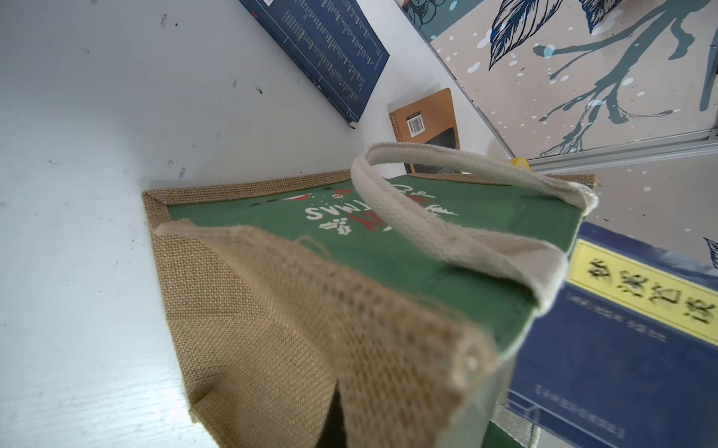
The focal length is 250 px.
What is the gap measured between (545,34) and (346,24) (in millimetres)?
399

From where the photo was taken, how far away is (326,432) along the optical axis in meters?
0.061

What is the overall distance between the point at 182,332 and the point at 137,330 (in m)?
0.032

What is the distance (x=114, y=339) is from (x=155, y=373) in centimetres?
4.0

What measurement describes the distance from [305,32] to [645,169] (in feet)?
2.911

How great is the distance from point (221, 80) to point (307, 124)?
3.70 inches

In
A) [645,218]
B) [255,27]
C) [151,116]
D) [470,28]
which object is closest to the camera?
[151,116]

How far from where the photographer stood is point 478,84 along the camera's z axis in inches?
23.21

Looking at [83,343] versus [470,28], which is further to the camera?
[470,28]

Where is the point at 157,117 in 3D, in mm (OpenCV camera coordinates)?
(-163, -78, 204)

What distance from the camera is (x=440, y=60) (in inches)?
20.67

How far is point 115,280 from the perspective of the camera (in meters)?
0.186

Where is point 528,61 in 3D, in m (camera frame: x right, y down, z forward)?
(0.353, -0.306, 0.518)

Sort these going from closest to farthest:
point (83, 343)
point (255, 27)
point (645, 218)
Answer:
point (83, 343), point (255, 27), point (645, 218)

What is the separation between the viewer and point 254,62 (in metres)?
0.257

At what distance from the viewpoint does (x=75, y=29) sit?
175mm

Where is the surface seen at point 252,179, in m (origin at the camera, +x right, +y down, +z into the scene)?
(-0.106, -0.037, 0.254)

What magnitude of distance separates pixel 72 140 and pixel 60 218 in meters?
0.050

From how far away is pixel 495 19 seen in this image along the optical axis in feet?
1.488

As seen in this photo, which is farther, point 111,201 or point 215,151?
point 215,151

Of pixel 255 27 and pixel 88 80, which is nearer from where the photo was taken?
pixel 88 80

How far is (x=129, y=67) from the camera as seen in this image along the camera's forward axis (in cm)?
19.4

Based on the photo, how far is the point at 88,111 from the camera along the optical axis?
179 mm
